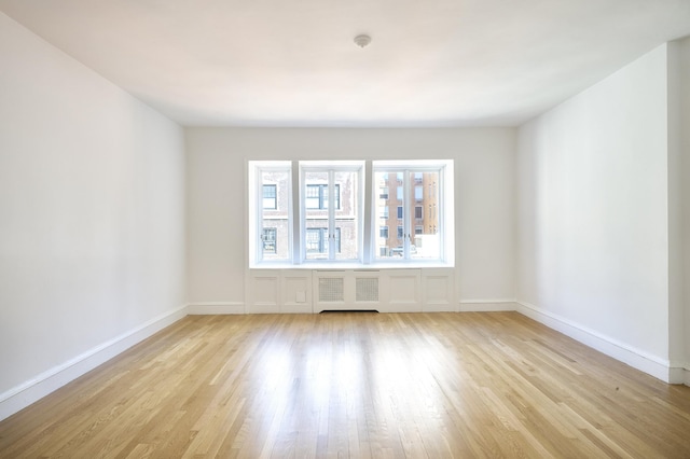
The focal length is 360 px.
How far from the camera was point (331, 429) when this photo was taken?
7.41 ft

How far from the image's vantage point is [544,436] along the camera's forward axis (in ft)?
7.11

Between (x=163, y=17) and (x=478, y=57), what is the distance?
2543 millimetres

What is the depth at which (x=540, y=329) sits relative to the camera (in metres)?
4.54

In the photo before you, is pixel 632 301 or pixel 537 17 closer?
pixel 537 17

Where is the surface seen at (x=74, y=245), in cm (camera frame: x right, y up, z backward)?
(-236, -14, -315)

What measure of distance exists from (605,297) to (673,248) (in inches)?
35.4

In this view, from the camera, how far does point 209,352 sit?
3.72 m

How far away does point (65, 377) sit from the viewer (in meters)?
2.98

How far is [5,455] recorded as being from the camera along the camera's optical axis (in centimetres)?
202

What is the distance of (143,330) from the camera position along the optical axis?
420 cm

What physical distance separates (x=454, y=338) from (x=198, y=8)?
395 centimetres

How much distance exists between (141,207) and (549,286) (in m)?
5.17

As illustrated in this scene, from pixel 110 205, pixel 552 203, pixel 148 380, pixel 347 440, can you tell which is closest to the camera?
pixel 347 440

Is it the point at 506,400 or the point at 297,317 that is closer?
the point at 506,400

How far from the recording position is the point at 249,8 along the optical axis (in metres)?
2.44

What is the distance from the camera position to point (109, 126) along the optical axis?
3668mm

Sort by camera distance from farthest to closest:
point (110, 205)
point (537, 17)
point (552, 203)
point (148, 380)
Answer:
point (552, 203) > point (110, 205) > point (148, 380) > point (537, 17)

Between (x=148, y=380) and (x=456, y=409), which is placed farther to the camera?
(x=148, y=380)

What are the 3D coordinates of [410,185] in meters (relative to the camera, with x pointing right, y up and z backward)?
(1.08, 0.73, -6.00)

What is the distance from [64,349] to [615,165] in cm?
529

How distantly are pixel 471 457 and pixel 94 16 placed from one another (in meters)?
3.70

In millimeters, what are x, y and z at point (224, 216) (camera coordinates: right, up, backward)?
(-1820, 204, -5461)
